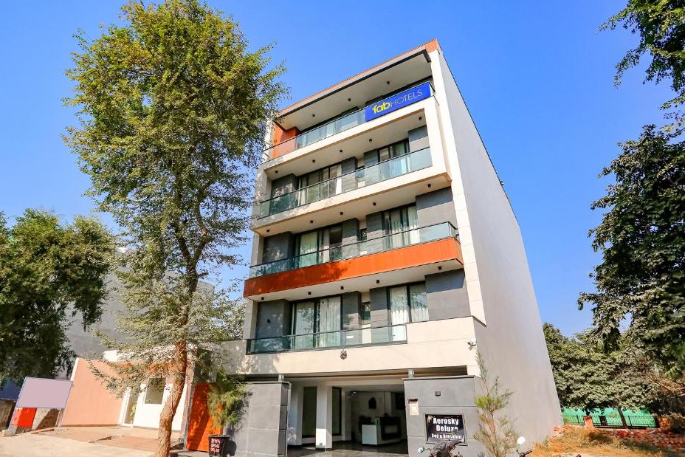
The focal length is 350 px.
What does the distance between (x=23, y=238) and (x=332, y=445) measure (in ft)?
64.3

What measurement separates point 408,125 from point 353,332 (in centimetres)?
969

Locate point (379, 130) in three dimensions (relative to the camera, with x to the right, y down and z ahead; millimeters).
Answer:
(1747, -4666, 16883)

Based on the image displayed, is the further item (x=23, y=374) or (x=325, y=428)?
(x=23, y=374)

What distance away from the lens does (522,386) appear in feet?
52.7

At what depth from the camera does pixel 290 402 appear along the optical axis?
1550 centimetres

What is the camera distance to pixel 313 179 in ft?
63.9

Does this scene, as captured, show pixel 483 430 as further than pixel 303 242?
No

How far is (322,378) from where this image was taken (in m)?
15.3

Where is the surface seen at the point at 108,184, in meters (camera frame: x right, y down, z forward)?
(-9.83, -1.83, 14.59)

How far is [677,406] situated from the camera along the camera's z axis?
64.2ft

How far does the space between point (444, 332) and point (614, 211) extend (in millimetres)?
8404

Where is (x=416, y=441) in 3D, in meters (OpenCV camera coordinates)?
(2.23, 6.43, 10.70)

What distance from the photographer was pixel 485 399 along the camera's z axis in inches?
391

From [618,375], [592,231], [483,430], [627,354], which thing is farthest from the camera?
[618,375]

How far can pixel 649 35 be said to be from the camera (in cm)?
1223

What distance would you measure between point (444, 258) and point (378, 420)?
9.22 meters

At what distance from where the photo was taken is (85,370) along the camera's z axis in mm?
21409

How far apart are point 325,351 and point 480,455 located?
23.8 ft

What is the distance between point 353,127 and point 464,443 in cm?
1355

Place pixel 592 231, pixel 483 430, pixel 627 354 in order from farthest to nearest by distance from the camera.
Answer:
pixel 592 231 > pixel 627 354 > pixel 483 430

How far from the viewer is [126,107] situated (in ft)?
45.6
